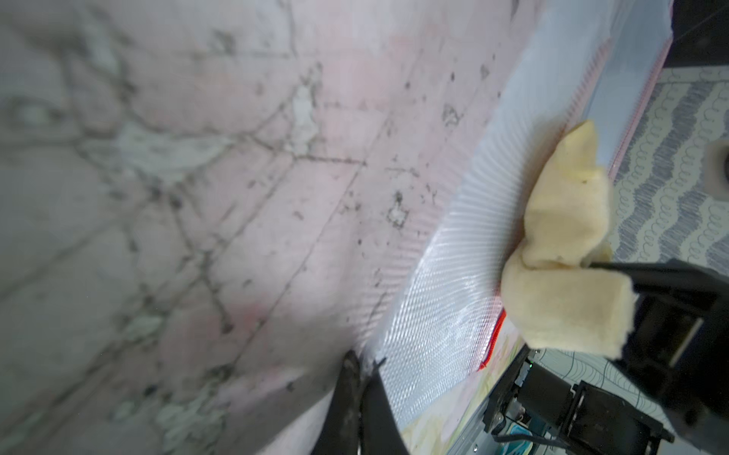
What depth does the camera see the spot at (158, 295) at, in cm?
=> approximately 4.8 centimetres
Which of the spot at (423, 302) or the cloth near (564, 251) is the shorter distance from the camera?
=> the spot at (423, 302)
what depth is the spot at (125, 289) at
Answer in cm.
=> approximately 4.5 centimetres
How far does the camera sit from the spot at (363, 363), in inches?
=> approximately 3.5 inches
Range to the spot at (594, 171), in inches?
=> approximately 5.4 inches
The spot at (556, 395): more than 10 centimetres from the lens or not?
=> yes
